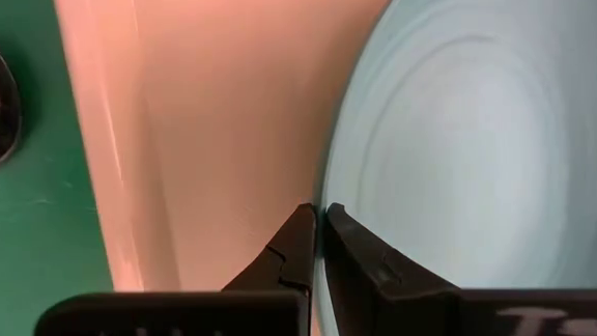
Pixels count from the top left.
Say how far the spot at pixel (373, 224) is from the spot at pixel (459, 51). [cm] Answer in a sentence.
The direct distance between the spot at pixel (373, 224) and the spot at pixel (459, 51) works out to 8.7 centimetres.
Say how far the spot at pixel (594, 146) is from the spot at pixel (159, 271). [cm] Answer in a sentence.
The direct distance between the spot at pixel (594, 146) and the spot at pixel (159, 271) works out to 23.1 centimetres.
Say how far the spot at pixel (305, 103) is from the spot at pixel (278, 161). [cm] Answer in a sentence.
The direct distance between the spot at pixel (305, 103) and the spot at pixel (278, 161) works out to 2.9 centimetres.
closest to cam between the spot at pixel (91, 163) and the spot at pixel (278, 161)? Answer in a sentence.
Measured from the camera, the closer of the spot at pixel (91, 163) and the spot at pixel (278, 161) is the spot at pixel (91, 163).
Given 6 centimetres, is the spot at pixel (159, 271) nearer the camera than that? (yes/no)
no
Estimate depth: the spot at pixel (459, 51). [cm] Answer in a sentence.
In camera coordinates, the spot at pixel (459, 51) has a depth of 15.3 centimetres.
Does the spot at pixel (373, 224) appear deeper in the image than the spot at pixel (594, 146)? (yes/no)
no
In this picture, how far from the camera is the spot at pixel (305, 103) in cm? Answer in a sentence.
The spot at pixel (305, 103) is at a depth of 15.5 centimetres.
